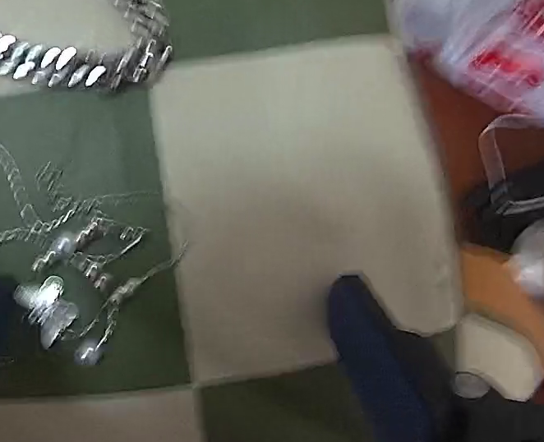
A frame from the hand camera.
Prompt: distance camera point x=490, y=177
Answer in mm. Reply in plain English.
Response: In this image, the depth of point x=490, y=177 is roughly 618 millimeters.

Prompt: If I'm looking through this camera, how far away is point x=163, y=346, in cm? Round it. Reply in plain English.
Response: Relative to the camera, point x=163, y=346 sits at a depth of 12 centimeters.

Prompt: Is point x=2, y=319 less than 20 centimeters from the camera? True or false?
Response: True.

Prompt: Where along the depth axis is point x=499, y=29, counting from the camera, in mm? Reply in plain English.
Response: The z-distance from the camera to point x=499, y=29 is 477 millimeters.

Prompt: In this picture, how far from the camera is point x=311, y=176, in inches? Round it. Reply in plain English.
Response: Looking through the camera, point x=311, y=176 is about 5 inches away.

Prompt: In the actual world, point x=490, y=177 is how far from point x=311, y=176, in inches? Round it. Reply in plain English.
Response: Straight-line distance, point x=490, y=177 to point x=311, y=176: 22 inches.

